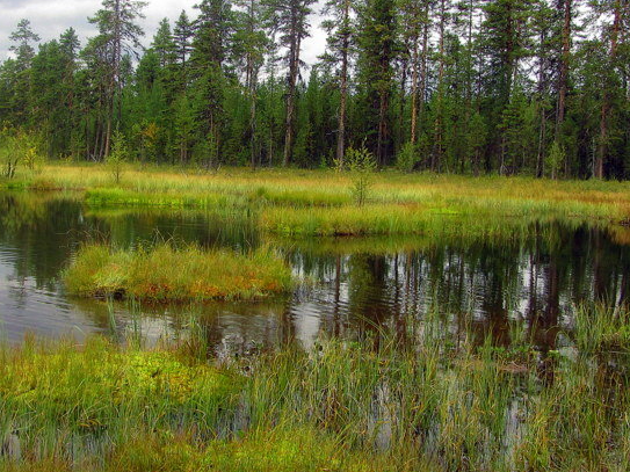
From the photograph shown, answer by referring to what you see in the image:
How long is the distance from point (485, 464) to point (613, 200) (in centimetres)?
3277

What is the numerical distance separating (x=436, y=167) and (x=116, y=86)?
34.2m

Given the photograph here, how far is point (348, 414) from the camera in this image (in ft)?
21.7

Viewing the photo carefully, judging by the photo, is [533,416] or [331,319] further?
[331,319]

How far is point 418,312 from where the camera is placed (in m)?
12.5

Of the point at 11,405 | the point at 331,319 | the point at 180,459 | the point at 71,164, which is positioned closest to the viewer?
the point at 180,459

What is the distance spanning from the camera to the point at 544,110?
148 ft

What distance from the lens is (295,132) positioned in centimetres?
5706

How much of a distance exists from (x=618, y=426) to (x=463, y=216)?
21.9 meters

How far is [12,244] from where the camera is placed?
18754mm

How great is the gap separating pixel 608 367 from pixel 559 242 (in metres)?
15.8

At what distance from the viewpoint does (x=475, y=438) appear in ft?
20.6

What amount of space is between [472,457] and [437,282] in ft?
32.4

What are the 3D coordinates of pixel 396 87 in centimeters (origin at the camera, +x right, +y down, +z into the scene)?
(634, -1167, 4936)

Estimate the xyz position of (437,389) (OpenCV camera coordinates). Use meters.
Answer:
(1.39, 1.73, 7.24)

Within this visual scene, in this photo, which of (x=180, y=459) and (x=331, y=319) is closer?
(x=180, y=459)

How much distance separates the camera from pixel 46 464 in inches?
195

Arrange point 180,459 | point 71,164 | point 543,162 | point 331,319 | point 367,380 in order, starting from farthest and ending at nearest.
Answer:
point 71,164
point 543,162
point 331,319
point 367,380
point 180,459

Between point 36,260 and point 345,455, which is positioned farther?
point 36,260

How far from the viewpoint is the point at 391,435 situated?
19.7 feet

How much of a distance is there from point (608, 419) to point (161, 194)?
28.3 meters

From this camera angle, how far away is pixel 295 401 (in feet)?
21.1

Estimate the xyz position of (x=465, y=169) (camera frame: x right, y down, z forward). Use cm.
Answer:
(1249, -552, 5261)
